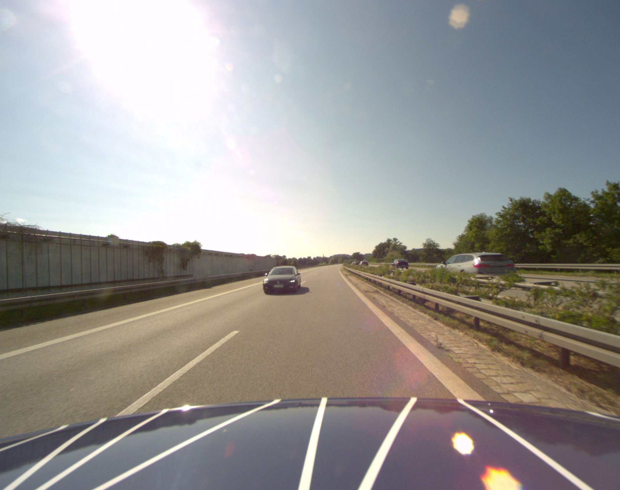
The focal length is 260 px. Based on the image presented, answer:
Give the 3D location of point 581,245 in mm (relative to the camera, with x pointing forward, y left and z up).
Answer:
(33989, -37058, -127)

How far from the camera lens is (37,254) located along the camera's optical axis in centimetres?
1059

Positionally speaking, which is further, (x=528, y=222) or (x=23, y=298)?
(x=528, y=222)

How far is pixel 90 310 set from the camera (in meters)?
10.4

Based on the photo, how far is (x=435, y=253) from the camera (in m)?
69.6

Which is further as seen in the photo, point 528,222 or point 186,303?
point 528,222

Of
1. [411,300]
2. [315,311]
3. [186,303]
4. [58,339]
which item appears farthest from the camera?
[186,303]

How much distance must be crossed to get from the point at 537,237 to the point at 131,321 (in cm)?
5487

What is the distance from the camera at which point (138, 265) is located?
51.8 ft

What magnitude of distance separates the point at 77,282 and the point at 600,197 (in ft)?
177

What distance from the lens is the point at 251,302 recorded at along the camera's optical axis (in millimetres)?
11803

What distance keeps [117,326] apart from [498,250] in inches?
2064

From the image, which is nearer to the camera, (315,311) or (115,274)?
(315,311)

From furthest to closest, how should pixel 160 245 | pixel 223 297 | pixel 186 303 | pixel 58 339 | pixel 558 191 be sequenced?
pixel 558 191
pixel 160 245
pixel 223 297
pixel 186 303
pixel 58 339

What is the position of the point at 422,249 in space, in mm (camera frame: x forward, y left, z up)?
(71420, -31424, -1227)

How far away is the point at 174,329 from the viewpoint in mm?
7130

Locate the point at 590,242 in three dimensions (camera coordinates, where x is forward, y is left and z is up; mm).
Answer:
(33659, -37935, 371)

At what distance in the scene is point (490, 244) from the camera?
4685cm

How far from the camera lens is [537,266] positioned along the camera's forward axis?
7.46 m

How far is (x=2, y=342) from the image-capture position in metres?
6.41

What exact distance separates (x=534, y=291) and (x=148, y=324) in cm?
993

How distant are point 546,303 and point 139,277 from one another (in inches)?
736

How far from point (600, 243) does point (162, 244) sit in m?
50.4
